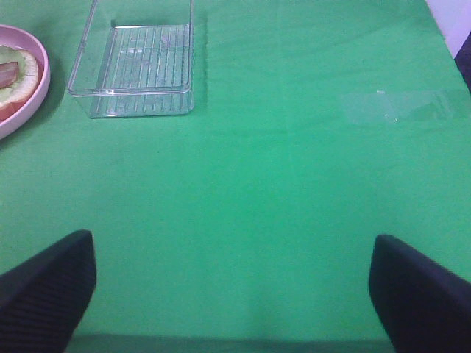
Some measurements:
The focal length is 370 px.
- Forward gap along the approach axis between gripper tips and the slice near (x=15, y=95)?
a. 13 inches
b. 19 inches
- a
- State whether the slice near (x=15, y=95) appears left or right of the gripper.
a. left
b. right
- a
